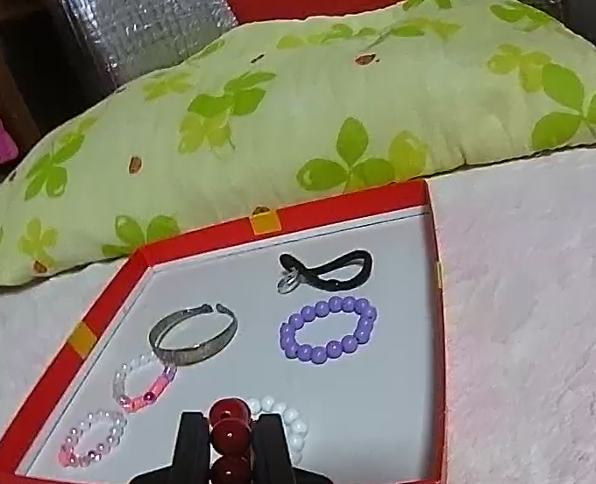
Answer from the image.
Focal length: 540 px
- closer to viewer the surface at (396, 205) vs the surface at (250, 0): the surface at (396, 205)
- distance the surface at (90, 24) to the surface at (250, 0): 37.7 centimeters
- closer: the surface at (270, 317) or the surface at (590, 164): the surface at (270, 317)
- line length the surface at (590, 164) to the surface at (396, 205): 18.6 centimeters
